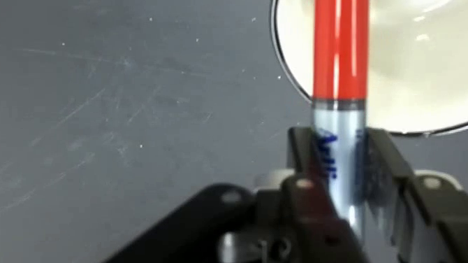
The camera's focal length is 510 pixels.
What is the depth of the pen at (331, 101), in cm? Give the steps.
Real span ≈ 1.7 cm
Edge pixels: (312, 101), (365, 102)
Span in pixels = √((365 − 312)² + (102 − 101)²) = 53 px
Depth = focal length × real span ÷ span in pixels = 510 × 1.7 ÷ 53 = 16.4 cm
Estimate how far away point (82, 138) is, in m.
0.375
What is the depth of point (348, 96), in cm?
16.1
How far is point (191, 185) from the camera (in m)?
0.384
